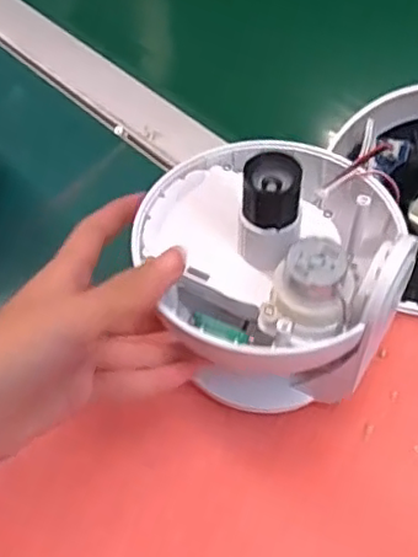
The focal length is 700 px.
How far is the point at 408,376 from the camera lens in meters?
0.35

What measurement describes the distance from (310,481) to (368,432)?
1.48 inches

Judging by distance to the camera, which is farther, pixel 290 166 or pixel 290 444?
pixel 290 444

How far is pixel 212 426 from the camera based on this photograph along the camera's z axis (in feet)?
1.12

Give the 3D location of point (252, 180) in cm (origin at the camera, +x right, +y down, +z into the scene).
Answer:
(1.7, -3.9, 28.3)

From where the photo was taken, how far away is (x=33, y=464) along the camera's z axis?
0.34 m

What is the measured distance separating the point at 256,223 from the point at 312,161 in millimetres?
72

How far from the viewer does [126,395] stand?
31.6 cm

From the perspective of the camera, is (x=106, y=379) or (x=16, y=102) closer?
(x=106, y=379)

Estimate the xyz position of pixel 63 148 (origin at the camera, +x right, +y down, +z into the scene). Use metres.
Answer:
(-0.105, -0.094, 0.509)

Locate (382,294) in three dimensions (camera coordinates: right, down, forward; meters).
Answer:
(0.067, 0.006, 0.273)

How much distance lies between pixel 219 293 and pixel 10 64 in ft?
1.05

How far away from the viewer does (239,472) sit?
1.084 ft

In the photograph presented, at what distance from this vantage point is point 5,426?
0.905 ft

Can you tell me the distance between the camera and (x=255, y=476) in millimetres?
329

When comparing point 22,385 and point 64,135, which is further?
point 64,135

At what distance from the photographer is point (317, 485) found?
1.075 ft

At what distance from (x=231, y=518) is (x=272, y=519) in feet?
0.06

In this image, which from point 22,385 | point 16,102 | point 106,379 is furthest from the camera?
point 16,102

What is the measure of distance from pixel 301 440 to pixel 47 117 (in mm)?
305

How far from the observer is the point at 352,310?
27.9cm

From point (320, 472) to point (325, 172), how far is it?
143mm

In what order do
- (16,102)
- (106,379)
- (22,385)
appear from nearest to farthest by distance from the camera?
(22,385) → (106,379) → (16,102)
